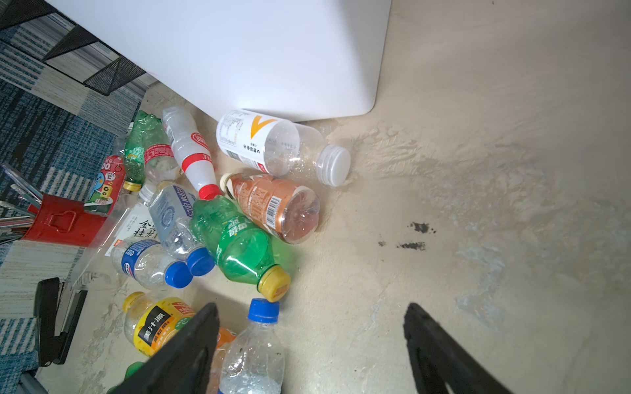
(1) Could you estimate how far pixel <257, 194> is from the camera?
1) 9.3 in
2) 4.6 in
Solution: 1
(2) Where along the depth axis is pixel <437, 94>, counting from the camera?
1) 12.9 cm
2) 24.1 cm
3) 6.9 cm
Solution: 2
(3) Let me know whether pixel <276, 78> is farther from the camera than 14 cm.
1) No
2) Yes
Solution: 2
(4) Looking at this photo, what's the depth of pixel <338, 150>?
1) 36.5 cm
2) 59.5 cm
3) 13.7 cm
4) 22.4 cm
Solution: 4
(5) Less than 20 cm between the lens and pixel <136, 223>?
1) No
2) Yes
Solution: 1
